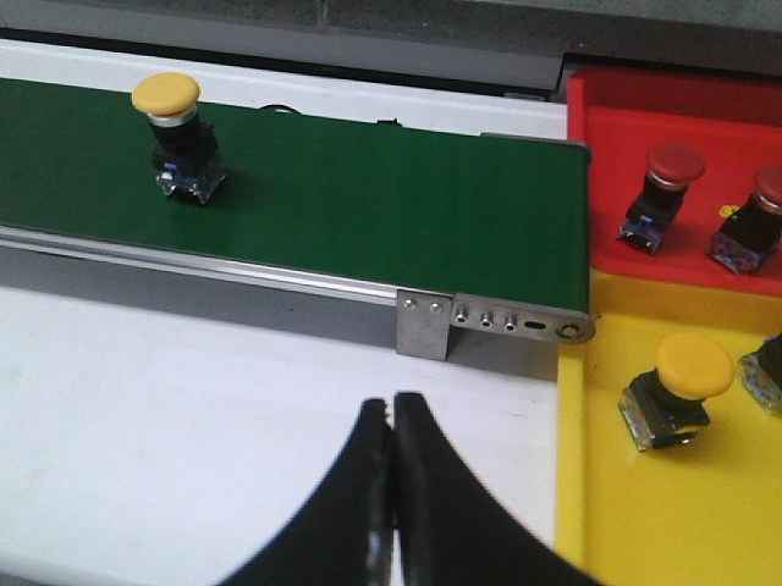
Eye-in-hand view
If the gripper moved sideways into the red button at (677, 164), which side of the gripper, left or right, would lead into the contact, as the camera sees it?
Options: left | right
right
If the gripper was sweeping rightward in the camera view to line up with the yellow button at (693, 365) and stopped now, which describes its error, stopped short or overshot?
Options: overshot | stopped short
stopped short
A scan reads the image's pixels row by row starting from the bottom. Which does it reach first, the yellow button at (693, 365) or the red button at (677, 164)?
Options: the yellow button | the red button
the yellow button
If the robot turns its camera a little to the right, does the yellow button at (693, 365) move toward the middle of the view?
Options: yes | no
yes
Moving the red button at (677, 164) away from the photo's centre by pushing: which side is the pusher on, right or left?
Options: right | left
left
